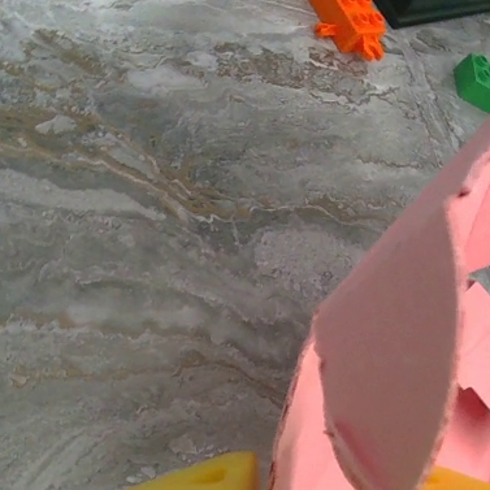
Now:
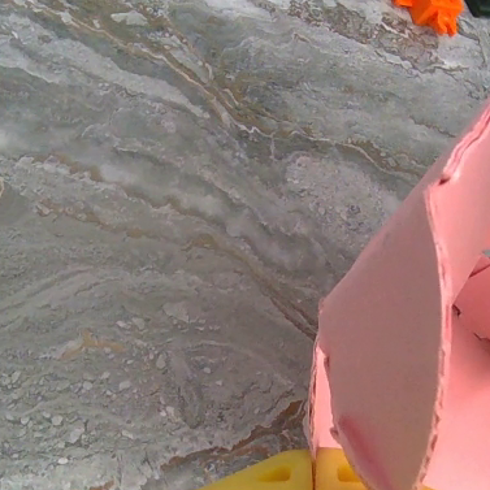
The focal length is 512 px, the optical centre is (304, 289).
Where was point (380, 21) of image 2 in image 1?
[308, 58]
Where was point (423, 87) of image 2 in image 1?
[362, 121]
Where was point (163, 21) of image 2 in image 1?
[92, 119]
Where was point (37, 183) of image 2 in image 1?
[4, 351]
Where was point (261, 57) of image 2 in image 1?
[202, 133]
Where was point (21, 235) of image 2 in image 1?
[3, 417]
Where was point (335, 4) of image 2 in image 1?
[262, 51]
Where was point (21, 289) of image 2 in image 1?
[18, 478]
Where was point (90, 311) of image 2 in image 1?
[96, 477]
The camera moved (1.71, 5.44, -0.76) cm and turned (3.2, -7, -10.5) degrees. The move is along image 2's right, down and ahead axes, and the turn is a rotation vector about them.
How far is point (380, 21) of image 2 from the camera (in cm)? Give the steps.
Same point in image 1: (308, 58)
Lens distortion: small
Without the rotation = (308, 58) rotated by (-3.2, 7, 10.5) degrees = (409, 99)
Disparity in y = 99 − 21 = 78 px
Pixels from centre = 99 − 289 = -190 px
Depth = (focal length × move down − pixels from centre × move ahead) ÷ disparity = (512 × 5.44 − (-190) × (-0.76)) ÷ 78 = (2785.28 − 144.4) ÷ 78 = 2640.88 ÷ 78 = 33.9 cm
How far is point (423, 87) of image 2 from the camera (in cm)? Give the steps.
Same point in image 1: (362, 121)
Lens distortion: small
Without the rotation = (362, 121) rotated by (-3.2, 7, 10.5) degrees = (452, 167)
Disparity in y = 167 − 87 = 80 px
Pixels from centre = 167 − 289 = -122 px
Depth = (focal length × move down − pixels from centre × move ahead) ÷ disparity = (512 × 5.44 − (-122) × (-0.76)) ÷ 80 = (2785.28 − 92.72) ÷ 80 = 2692.56 ÷ 80 = 33.7 cm
